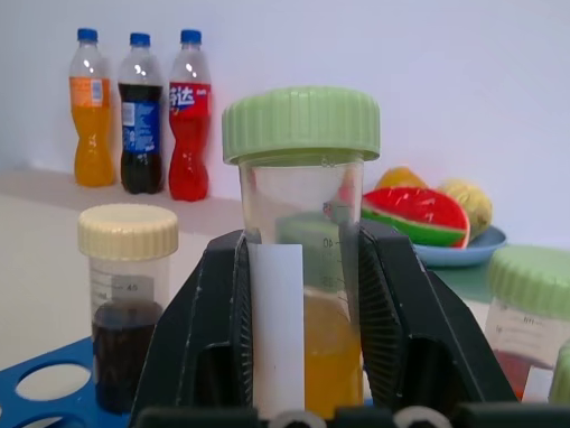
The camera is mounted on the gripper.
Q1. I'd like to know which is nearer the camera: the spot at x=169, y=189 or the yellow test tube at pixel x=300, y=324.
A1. The yellow test tube at pixel x=300, y=324.

